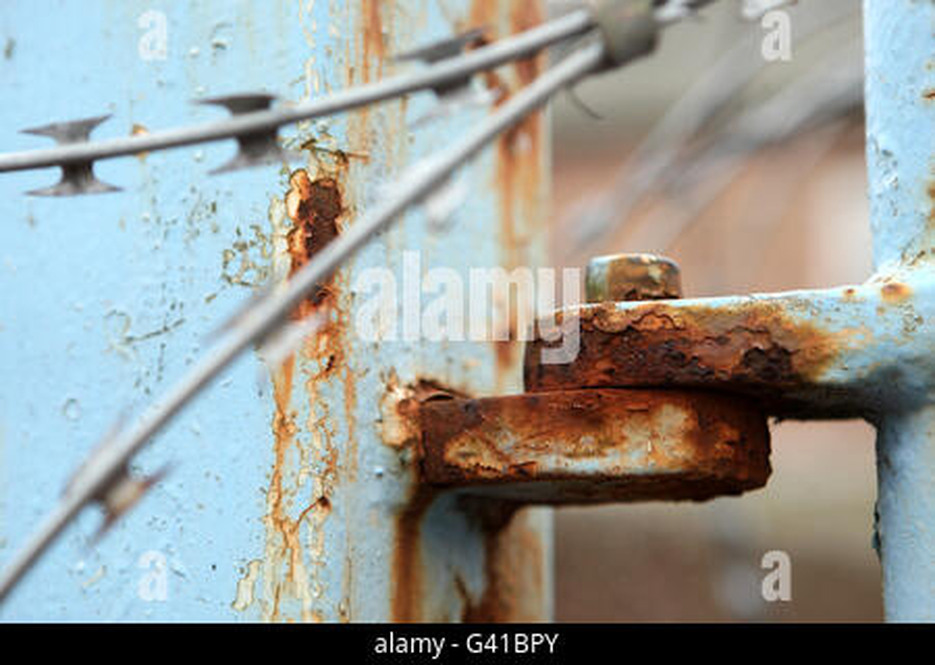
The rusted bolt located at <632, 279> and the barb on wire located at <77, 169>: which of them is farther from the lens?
rusted bolt
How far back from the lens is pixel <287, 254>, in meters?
0.301
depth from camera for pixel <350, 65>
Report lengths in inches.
12.4
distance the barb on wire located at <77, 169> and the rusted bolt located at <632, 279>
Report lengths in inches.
4.2
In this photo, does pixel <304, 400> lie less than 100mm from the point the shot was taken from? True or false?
false
